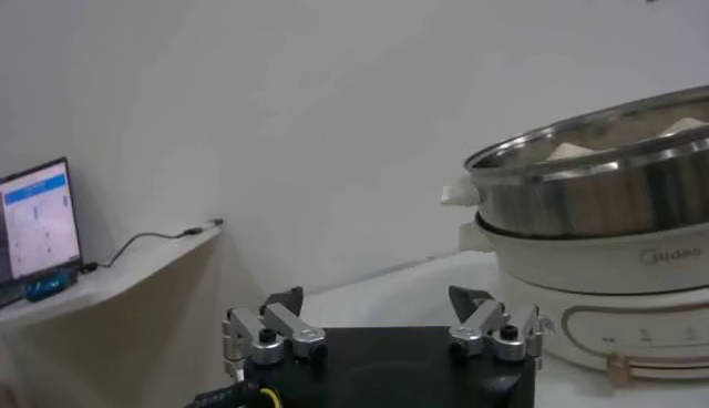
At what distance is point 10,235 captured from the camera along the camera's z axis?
0.799 m

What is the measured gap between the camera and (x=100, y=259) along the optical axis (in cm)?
84.9

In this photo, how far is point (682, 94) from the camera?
0.440 m

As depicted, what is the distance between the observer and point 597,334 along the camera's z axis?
1.062 ft

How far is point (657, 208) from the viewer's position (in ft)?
0.906

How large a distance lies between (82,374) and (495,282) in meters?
1.036

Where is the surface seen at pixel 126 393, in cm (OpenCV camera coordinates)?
(-58.7, 47.1, 93.3)

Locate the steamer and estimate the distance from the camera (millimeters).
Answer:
[604, 210], 293 millimeters

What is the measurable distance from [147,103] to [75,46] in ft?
0.608

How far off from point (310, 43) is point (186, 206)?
1.439 ft

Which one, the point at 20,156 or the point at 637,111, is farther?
the point at 20,156

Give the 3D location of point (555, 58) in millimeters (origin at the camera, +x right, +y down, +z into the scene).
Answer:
(376, -284, 679)

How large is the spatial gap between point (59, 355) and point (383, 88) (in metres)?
1.037

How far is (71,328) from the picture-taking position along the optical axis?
90.5 centimetres

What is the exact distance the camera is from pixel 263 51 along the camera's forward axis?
72.5 cm

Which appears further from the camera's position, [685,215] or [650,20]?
[650,20]

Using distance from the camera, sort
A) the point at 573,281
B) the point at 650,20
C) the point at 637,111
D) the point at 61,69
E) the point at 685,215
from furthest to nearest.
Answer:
1. the point at 61,69
2. the point at 650,20
3. the point at 637,111
4. the point at 573,281
5. the point at 685,215

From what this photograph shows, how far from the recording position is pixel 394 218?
0.774 m
